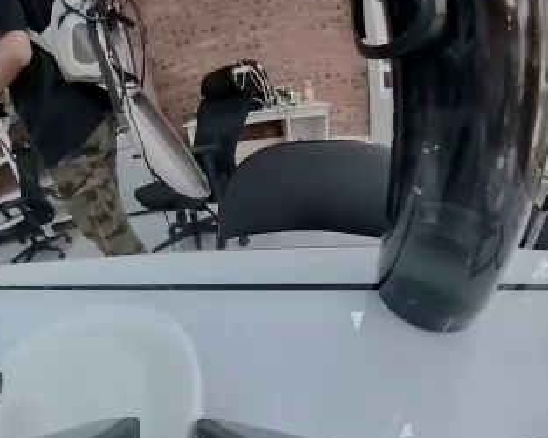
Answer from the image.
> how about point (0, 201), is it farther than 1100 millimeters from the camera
yes
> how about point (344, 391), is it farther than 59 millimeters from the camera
yes
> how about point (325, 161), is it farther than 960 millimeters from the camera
no
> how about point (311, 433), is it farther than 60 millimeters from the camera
yes
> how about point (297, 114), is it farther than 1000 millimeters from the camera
yes
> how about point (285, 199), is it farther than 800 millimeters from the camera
no
